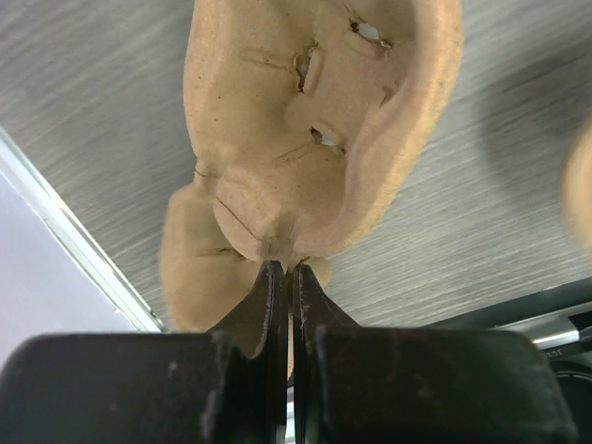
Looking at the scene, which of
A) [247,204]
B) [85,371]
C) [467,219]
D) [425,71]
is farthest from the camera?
[467,219]

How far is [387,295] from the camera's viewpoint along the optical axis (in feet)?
0.80

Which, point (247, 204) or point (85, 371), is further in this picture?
point (247, 204)

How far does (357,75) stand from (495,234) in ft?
0.45

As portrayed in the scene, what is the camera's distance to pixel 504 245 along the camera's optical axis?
0.22 metres

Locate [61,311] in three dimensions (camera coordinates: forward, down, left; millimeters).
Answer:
(291, 72, 186)

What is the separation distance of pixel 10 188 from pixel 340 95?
26.1 centimetres

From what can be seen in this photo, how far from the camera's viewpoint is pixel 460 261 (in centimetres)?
22.6

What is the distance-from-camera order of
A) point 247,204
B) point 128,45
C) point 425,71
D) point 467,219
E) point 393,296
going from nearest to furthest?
point 425,71 < point 247,204 < point 128,45 < point 467,219 < point 393,296

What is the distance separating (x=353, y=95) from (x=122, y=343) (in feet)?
0.41

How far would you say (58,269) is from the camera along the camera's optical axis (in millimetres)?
292

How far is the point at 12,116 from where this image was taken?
0.690 ft

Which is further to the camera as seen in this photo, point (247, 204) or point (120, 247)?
point (120, 247)

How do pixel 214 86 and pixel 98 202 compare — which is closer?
pixel 214 86

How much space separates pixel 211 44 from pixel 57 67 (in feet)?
0.37

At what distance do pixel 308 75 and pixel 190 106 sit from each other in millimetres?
49

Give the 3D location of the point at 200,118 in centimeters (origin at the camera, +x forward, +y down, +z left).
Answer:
(14.6, -4.1, 3.7)

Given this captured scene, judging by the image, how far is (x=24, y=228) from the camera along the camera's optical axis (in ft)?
0.91

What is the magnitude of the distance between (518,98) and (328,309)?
15.7 centimetres

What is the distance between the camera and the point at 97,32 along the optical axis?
7.29 inches

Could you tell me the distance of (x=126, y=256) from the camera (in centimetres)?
24.8

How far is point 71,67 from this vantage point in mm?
194

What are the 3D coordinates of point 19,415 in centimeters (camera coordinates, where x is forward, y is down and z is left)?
(2.9, 1.6, 2.2)
